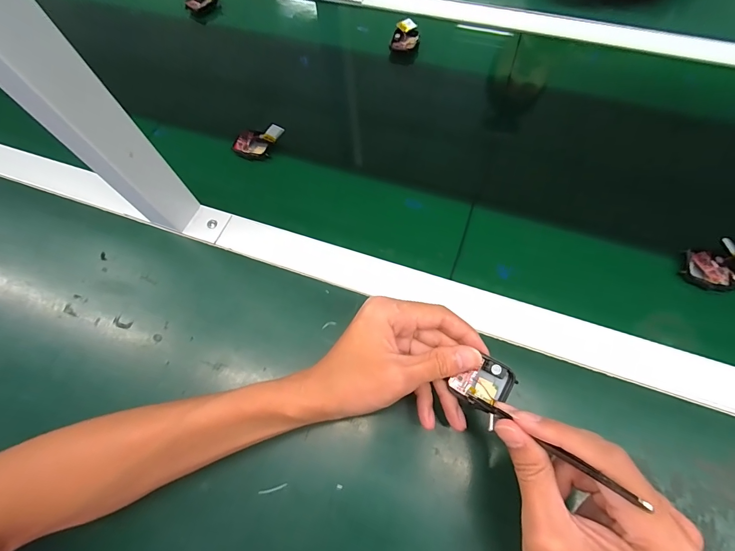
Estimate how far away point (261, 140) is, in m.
0.411
